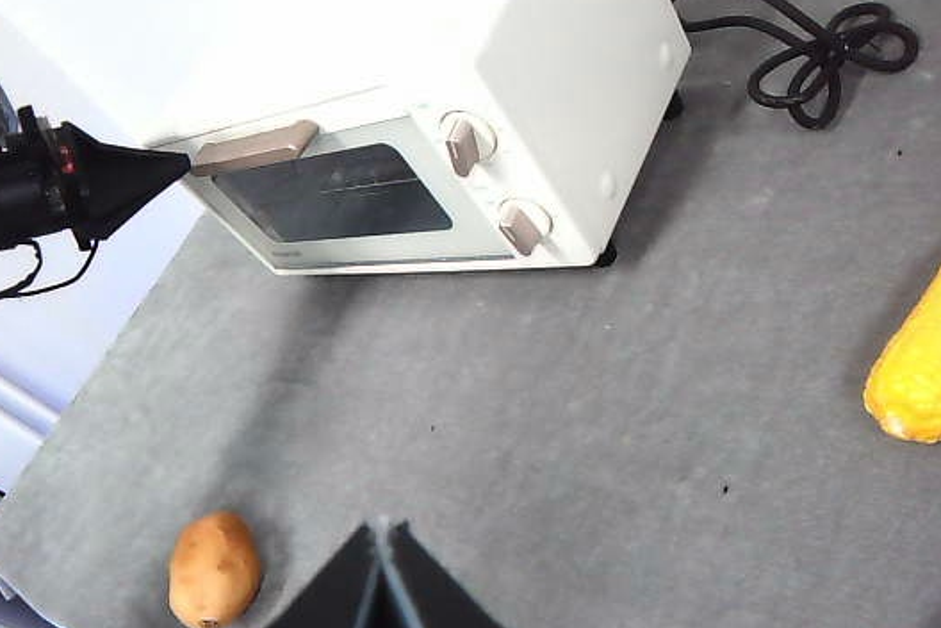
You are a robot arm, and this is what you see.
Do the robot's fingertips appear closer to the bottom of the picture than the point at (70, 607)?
no

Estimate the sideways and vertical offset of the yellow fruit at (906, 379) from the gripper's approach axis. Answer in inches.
9.3in right and 2.3in down

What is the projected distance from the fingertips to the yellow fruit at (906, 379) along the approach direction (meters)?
0.227m

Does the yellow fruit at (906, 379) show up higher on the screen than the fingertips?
yes

